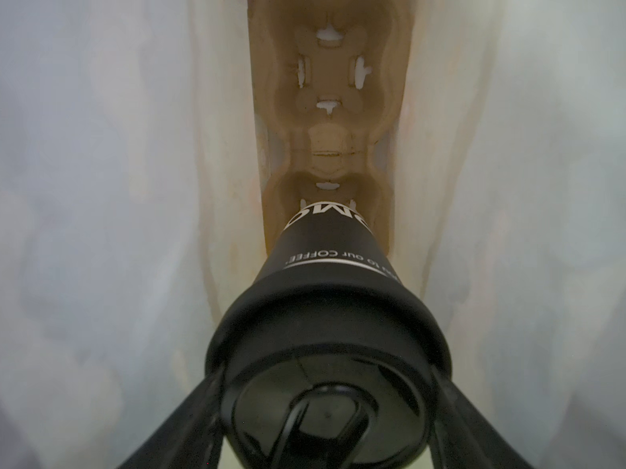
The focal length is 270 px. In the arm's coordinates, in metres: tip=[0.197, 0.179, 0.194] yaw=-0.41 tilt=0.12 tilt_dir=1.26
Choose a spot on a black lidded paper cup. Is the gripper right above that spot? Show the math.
Black lidded paper cup: at (326, 256)
Spot straight below the gripper: (321, 382)
Error right in the image ≈ 0.003 m
Error up in the image ≈ 0.042 m
Image right, in the arm's axes = (cos(yaw), sin(yaw)) = (cos(-0.41), sin(-0.41)) = (0.917, -0.399)
Image up, in the arm's axes = (-sin(yaw), cos(yaw)) = (0.399, 0.917)
Move = error right × image right + error up × image up = 0.003 × (0.917, -0.399) + 0.042 × (0.399, 0.917) = (0.020, 0.037) m
New position = tip + move = (0.197, 0.179) + (0.020, 0.037) = (0.217, 0.216) m
Length of the move = √(0.020² + 0.037²) = 0.042 m
Lined up (within 0.02 m)? 0.042 ≥ 0.02, so no
